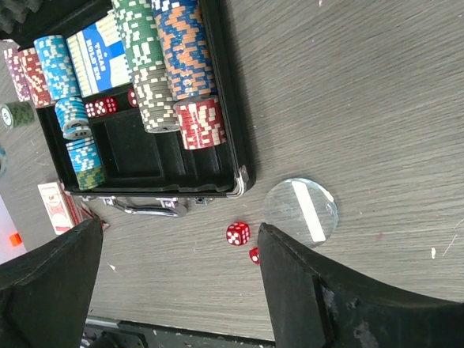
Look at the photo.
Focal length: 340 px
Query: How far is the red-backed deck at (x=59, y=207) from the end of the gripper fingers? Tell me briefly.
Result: Right now, the red-backed deck at (x=59, y=207) is 44.5 cm from the gripper tips.
